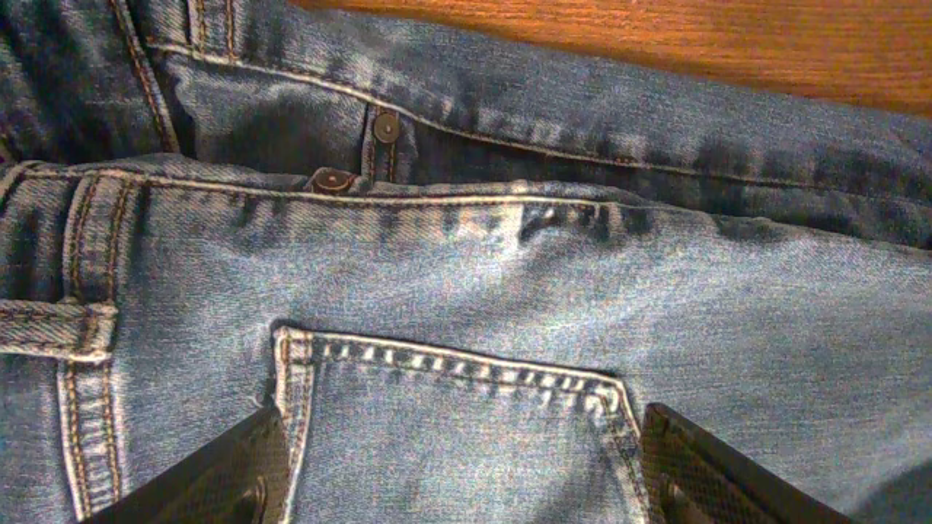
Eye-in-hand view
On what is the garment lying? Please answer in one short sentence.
The garment is lying on a brown wooden surface.
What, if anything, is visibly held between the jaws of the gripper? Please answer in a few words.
Nothing is visibly held.
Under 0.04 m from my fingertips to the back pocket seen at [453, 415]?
Nope.
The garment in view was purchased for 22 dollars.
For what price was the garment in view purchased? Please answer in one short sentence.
The garment was purchased for 22 dollars.
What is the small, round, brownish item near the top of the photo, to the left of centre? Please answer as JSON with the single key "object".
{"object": "metal rivet"}
